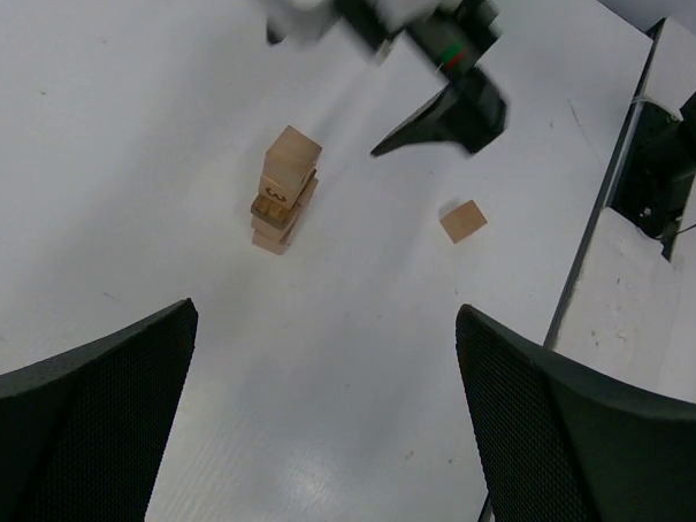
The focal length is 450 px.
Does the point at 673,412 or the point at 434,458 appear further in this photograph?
the point at 434,458

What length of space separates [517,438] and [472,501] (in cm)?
37.0

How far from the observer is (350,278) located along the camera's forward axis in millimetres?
441

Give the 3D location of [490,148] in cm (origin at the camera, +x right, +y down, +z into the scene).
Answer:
(17.0, -13.4, 53.7)

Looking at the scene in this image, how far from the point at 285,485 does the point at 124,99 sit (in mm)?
389

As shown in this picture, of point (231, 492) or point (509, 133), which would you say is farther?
point (509, 133)

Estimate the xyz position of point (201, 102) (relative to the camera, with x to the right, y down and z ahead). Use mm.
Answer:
(-149, -162, 455)

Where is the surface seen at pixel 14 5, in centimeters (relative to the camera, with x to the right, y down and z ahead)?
(-32.8, -25.2, 43.2)

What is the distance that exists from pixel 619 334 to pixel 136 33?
614 mm

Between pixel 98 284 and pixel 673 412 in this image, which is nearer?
pixel 673 412

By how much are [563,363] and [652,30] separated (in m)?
0.847

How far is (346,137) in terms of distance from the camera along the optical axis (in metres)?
0.488

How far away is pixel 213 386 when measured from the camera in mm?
380

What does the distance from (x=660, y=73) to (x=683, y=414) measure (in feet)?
2.570

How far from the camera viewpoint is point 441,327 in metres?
0.452

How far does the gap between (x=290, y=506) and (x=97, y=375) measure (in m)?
0.332

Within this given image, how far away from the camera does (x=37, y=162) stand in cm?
39.5

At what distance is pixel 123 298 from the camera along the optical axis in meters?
0.381

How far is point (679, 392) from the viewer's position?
0.519 m

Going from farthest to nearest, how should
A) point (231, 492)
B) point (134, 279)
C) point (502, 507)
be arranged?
point (134, 279) → point (231, 492) → point (502, 507)

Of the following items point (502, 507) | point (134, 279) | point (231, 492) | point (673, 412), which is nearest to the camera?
point (673, 412)

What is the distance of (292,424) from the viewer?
388 millimetres

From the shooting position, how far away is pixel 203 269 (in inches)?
16.00
